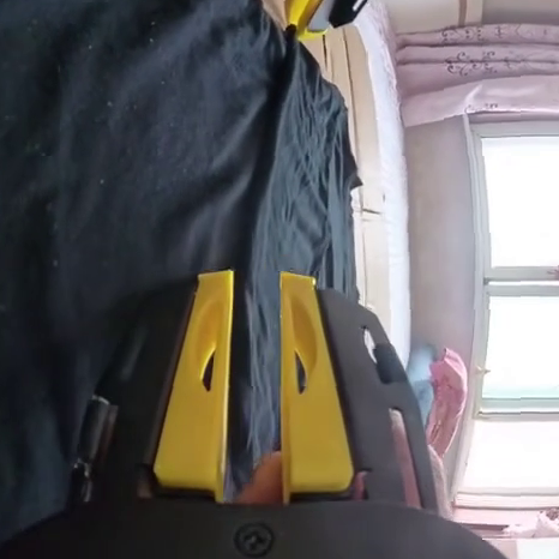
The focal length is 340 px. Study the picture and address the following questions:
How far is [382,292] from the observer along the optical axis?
88.1 cm

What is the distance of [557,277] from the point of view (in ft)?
6.41

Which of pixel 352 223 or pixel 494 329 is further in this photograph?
pixel 494 329

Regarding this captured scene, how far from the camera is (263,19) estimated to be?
25.4cm

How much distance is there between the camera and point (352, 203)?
0.59 m

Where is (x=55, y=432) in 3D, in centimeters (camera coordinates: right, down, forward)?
(-9.4, 6.6, 11.5)

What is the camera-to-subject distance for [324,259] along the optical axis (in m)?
0.43

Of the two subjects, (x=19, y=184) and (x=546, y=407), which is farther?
(x=546, y=407)

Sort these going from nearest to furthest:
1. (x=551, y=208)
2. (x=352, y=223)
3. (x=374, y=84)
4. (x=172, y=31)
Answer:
(x=172, y=31) < (x=352, y=223) < (x=374, y=84) < (x=551, y=208)

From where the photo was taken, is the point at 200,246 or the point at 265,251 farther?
the point at 265,251

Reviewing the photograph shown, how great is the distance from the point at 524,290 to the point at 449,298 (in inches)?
24.28

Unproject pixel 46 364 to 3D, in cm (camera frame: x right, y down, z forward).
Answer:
(-9.5, 3.5, 11.4)

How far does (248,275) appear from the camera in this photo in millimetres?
242

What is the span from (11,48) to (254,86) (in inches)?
8.21

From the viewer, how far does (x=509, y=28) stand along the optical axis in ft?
4.83

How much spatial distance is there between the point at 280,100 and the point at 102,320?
10.17 inches

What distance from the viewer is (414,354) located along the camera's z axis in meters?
1.95

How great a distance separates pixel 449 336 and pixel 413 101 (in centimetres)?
154.1

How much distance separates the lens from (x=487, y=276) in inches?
84.24

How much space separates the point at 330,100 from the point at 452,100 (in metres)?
1.79

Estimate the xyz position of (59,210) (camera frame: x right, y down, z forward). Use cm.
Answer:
(-9.1, -2.9, 12.0)

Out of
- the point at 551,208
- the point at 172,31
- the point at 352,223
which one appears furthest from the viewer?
the point at 551,208

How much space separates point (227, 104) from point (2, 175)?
6.75 inches
